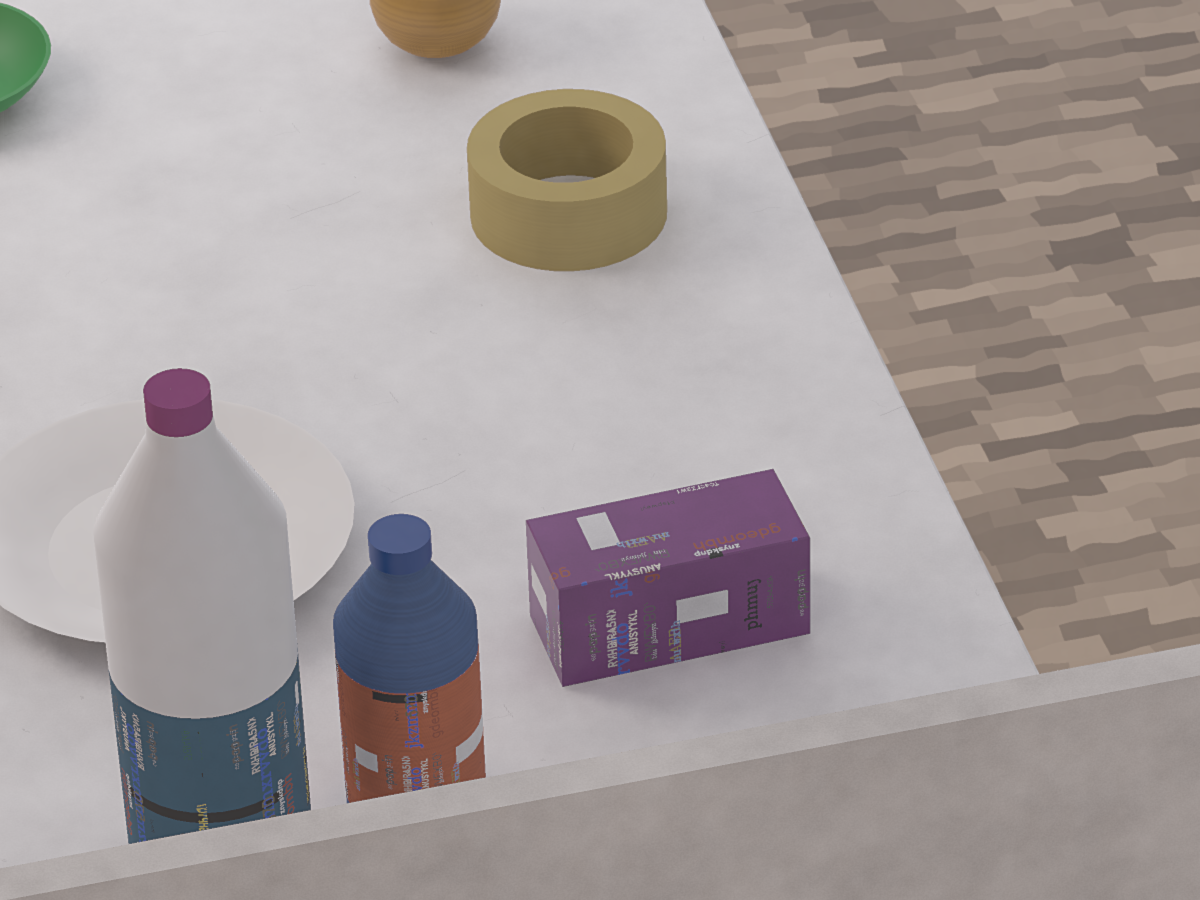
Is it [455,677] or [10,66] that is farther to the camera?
[10,66]

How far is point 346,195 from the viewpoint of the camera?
9.486 feet

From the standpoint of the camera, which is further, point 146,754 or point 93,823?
point 93,823

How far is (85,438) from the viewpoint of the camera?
2689 mm

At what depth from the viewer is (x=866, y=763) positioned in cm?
217.5

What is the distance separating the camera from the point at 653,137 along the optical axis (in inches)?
111.99

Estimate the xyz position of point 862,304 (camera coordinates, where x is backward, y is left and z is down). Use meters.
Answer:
(-4.260, -0.223, -0.123)

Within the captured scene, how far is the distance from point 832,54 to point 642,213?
1761 mm

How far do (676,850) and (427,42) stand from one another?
90.1cm

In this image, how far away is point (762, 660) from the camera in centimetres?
255.6

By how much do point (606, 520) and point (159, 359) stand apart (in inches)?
13.57

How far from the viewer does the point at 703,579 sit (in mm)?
2528

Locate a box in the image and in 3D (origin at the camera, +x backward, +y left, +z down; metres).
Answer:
(669,577), at (-2.520, -0.035, 0.064)

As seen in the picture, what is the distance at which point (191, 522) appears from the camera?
2.243m

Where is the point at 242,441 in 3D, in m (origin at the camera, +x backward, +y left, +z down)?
(-2.687, 0.191, -0.005)

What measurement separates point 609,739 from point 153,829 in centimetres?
27.0

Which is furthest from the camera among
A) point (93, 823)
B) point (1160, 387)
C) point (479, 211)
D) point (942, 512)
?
point (1160, 387)

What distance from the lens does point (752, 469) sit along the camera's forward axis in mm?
2680
